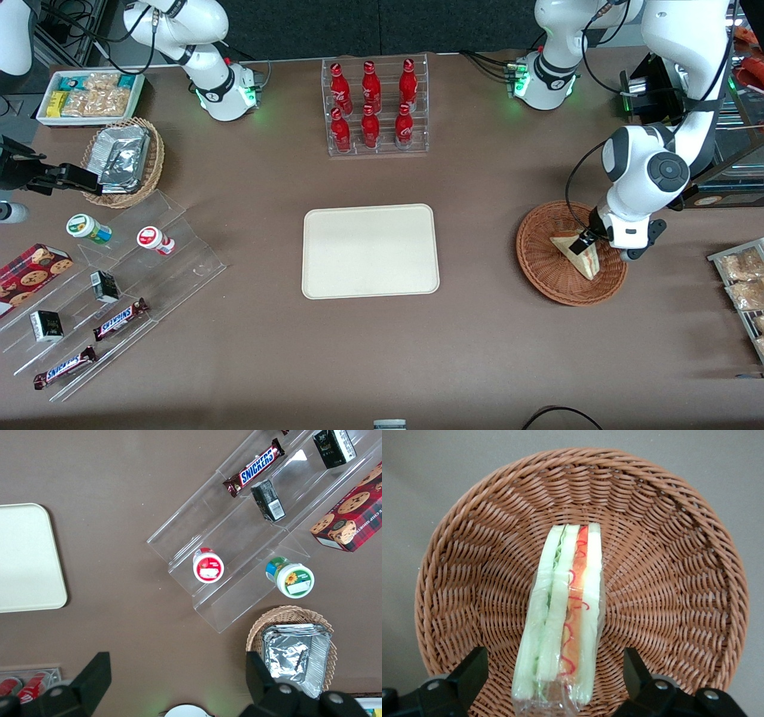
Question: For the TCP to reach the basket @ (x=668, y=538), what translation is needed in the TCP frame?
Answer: Right 105 mm, up 78 mm, forward 78 mm

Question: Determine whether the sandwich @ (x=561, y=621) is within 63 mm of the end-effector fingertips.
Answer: Yes

